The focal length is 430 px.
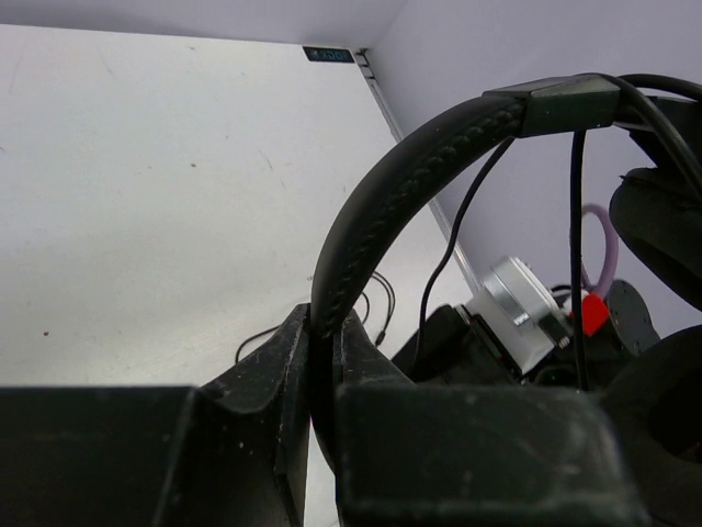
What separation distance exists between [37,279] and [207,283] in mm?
173

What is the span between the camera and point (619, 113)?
0.111 meters

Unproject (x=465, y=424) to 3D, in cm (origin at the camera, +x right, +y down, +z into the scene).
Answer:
(0.9, 1.1, 3.1)

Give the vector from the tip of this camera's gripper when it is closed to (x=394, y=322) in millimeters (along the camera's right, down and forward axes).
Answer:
(83, 65, 500)

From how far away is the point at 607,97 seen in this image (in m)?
0.107

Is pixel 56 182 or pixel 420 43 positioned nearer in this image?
pixel 56 182

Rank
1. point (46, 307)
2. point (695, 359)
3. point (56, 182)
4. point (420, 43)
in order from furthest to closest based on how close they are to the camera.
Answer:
point (420, 43), point (56, 182), point (46, 307), point (695, 359)

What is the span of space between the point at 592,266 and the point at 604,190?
0.117 metres

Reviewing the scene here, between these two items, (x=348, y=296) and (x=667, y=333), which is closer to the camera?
(x=348, y=296)

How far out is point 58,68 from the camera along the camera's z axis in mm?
530

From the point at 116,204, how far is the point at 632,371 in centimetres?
52.4

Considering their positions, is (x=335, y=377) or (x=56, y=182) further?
(x=56, y=182)

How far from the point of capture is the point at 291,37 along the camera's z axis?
749 mm

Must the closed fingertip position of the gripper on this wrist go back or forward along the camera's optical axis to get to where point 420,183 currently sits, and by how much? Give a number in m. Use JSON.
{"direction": "back", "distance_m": 0.044}

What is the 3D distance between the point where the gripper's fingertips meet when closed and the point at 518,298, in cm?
15.1

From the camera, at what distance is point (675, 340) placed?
6.07 inches

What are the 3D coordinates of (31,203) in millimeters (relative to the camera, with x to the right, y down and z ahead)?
(-337, -69, 461)

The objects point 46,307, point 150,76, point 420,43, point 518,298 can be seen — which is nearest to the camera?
point 518,298

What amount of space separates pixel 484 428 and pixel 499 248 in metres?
0.793

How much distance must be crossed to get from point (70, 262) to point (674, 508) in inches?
20.50

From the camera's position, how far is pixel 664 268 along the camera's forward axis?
0.135m

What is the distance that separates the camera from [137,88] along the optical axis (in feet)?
1.885

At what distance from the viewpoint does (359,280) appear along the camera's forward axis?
112 mm

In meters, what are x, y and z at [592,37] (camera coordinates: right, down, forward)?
(0.343, -0.315, 0.584)

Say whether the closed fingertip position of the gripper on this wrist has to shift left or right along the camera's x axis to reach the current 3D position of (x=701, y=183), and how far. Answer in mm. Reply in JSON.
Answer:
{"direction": "right", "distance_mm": 99}

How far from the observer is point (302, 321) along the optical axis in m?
0.122

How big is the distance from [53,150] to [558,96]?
55.5 cm
